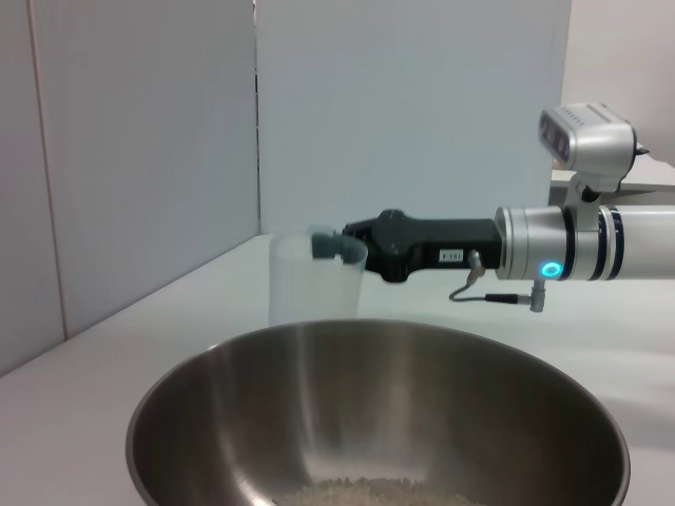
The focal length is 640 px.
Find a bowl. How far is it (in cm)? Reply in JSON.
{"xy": [282, 410], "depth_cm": 38.9}
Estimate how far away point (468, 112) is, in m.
0.795
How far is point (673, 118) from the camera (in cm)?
225.6
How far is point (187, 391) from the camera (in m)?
0.338
